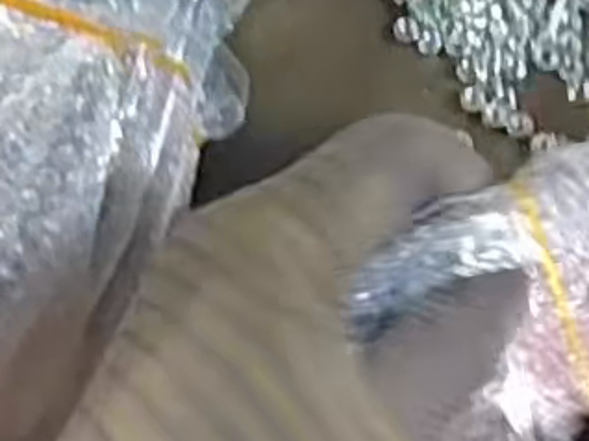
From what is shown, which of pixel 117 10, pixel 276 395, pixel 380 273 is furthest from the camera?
pixel 117 10

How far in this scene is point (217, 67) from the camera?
37.4 centimetres

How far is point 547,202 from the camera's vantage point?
257mm

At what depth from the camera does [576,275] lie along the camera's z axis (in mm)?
263

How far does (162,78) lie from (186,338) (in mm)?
118

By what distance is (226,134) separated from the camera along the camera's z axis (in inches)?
14.96

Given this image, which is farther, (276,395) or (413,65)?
(413,65)

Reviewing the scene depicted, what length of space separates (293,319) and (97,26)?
101mm

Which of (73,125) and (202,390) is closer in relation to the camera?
(202,390)

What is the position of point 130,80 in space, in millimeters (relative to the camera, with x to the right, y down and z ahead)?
(-45, -39, 315)

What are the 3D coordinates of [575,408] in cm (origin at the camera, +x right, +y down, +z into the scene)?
(7.1, 4.8, 27.3)

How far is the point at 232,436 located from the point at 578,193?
9.7 cm

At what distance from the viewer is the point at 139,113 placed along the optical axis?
322mm

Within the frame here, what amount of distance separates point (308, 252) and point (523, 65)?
0.584ft

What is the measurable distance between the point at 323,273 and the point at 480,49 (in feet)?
0.580

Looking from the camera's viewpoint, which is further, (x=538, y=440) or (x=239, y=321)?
(x=538, y=440)

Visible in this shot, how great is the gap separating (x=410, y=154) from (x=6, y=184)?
0.345 feet

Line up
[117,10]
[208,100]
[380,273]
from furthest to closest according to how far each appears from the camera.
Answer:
[208,100] > [117,10] > [380,273]

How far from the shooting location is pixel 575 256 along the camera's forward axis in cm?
26.1

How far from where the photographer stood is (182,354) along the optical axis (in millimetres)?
239

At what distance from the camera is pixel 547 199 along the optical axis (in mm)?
257

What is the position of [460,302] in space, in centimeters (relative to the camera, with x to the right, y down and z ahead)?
(3.7, 1.9, 24.5)

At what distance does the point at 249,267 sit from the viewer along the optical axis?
0.237 meters
